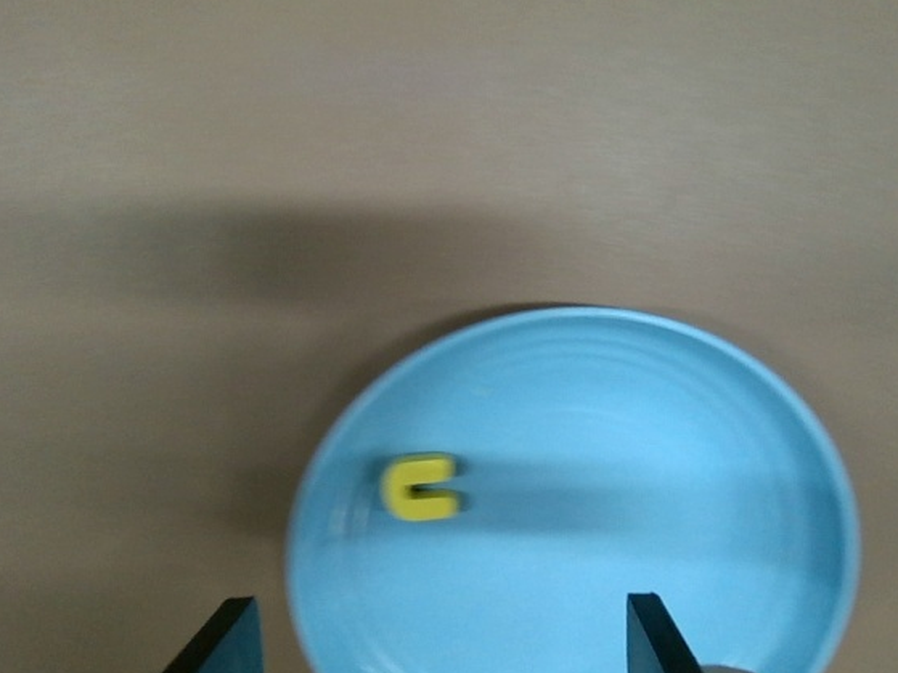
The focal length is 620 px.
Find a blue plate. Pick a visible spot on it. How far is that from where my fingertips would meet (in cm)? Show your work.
Where the fingertips would meet: pixel (444, 603), depth ≈ 16.4 cm
Blue plate: pixel (636, 458), depth ≈ 22.4 cm
Ahead = object depth - fingertip depth = 22.4 - 16.4 = 6.0 cm
Right of the fingertips ≈ 6.5 cm
Down from the fingertips ≈ -3.0 cm
Total distance = √(ahead² + right² + down²) = √(6.0² + 6.5² + (-3.0)²) = 9.3 cm
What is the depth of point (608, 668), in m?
0.24
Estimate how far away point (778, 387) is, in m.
0.20
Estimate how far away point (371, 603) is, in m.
0.23
